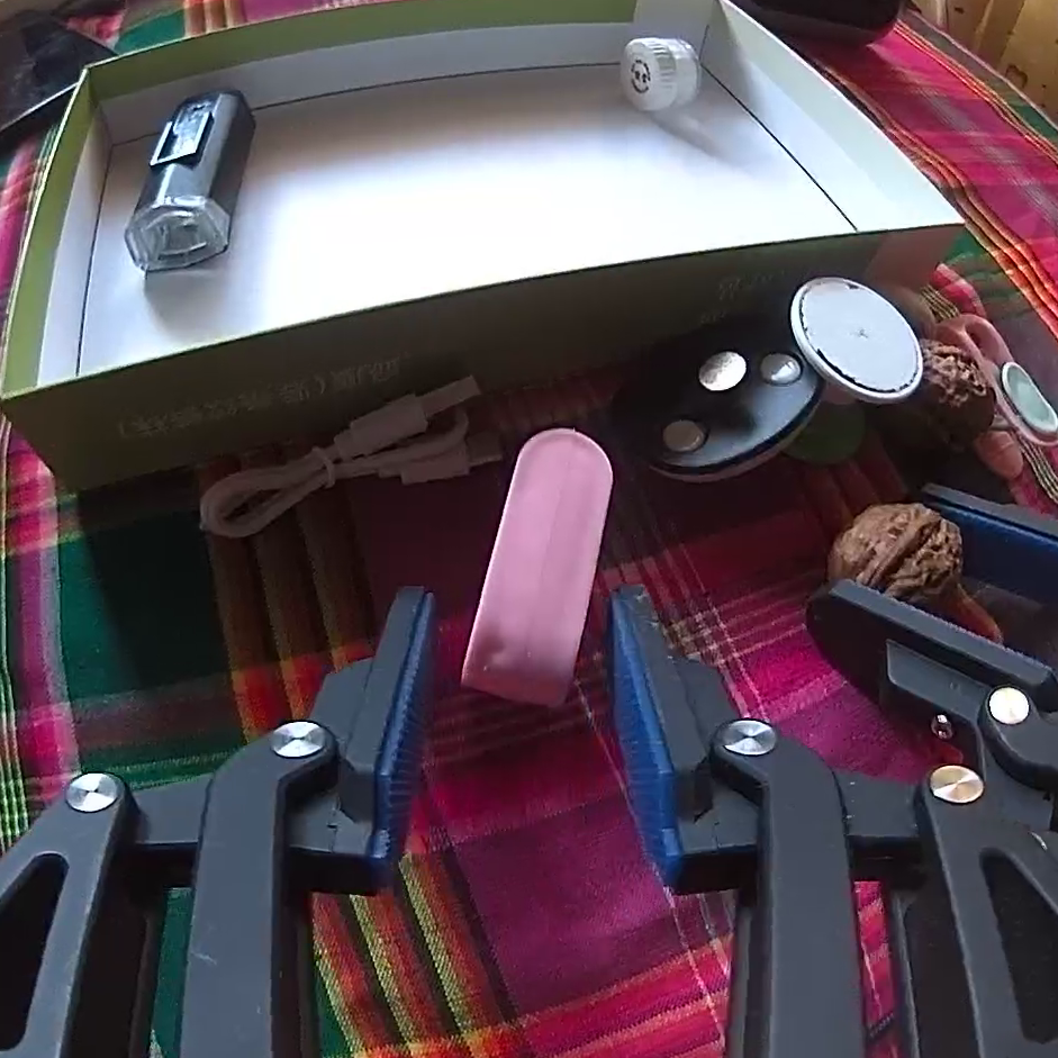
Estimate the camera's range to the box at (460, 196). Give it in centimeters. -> Roughly 19.3 centimeters from the viewpoint.
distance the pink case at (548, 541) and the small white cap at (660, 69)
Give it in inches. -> Looks like 6.9 inches.
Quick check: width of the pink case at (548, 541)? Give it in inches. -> Around 0.7 inches, I'd say.
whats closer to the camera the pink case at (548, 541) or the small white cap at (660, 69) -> That's the pink case.
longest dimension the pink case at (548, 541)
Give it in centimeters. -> Maybe 4.8 centimeters.
